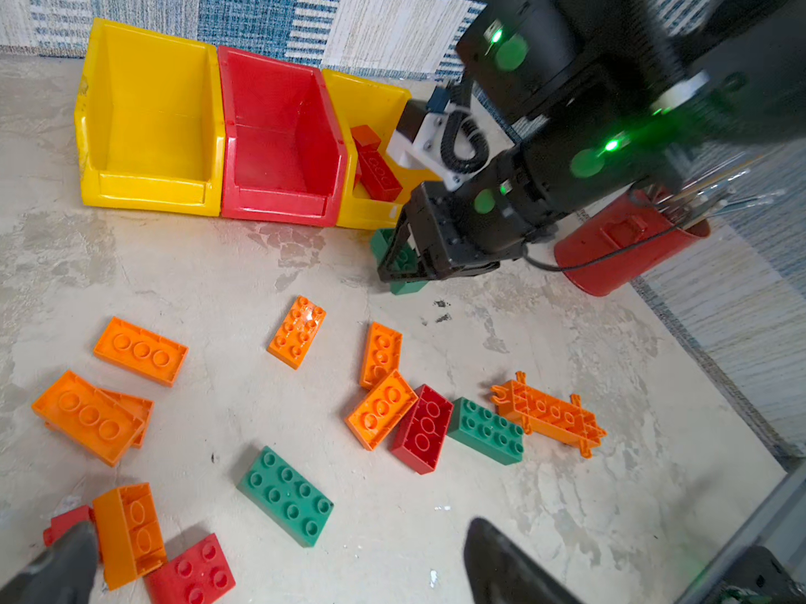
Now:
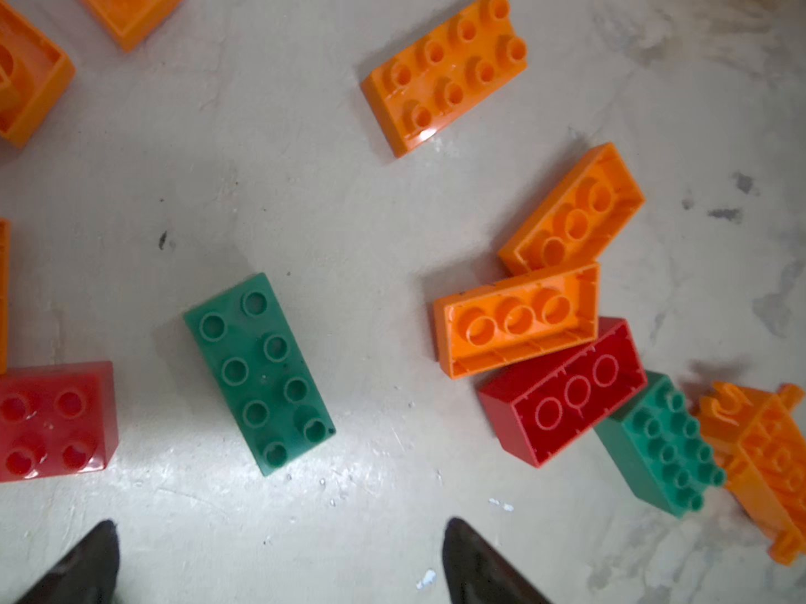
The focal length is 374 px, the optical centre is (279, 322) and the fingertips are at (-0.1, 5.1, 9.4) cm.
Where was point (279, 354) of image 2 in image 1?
[290, 477]
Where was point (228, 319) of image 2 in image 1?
[261, 473]
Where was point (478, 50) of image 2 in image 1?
[305, 317]
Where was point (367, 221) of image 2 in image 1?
[297, 401]
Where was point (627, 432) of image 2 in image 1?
[464, 431]
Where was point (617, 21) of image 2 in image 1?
[350, 278]
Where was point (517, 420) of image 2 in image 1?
[411, 453]
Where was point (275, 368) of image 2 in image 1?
[291, 485]
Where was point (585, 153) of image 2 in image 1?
[369, 328]
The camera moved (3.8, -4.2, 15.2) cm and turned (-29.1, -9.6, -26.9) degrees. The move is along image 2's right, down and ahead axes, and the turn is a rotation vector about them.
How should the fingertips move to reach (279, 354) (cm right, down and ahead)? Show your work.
Match in image 1: (290, 477)
Lens distortion: small, but non-square pixels can throw off triangulation
Depth by eye ≈ 13.3 cm
Right of the camera = (x - centre x) * depth / focal length = (279 - 279) * 13.3 / 374 = 0.0 cm
Down from the camera = (y - centre y) * depth / focal length = (354 - 322) * 13.3 / 374 = 1.1 cm
Offset = (right, down, depth) - fingertips = (0.0, 1.1, 13.3) - (-0.1, 5.1, 9.4) = (0.1, -4.0, 3.9) cm
Would the fingertips close on that exact spot? no
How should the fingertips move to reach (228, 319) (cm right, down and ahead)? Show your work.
Match in image 1: (261, 473)
Lens distortion: small, but non-square pixels can throw off triangulation
Depth by eye ≈ 13.0 cm
Right of the camera = (x - centre x) * depth / focal length = (228 - 279) * 13.0 / 374 = -1.8 cm
Down from the camera = (y - centre y) * depth / focal length = (319 - 322) * 13.0 / 374 = -0.1 cm
Offset = (right, down, depth) - fingertips = (-1.8, -0.1, 13.0) - (-0.1, 5.1, 9.4) = (-1.7, -5.2, 3.6) cm
Would the fingertips close on that exact spot? no
